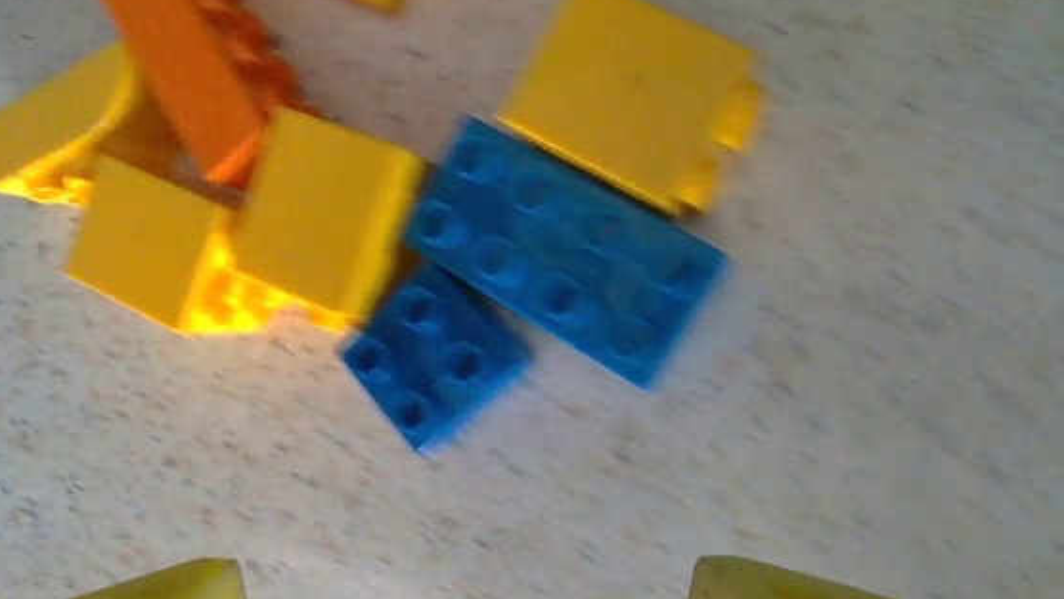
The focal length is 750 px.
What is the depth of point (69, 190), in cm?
19.5
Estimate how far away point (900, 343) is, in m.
0.15
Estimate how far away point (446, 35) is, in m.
0.18
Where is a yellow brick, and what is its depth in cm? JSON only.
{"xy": [632, 90], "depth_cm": 14.0}
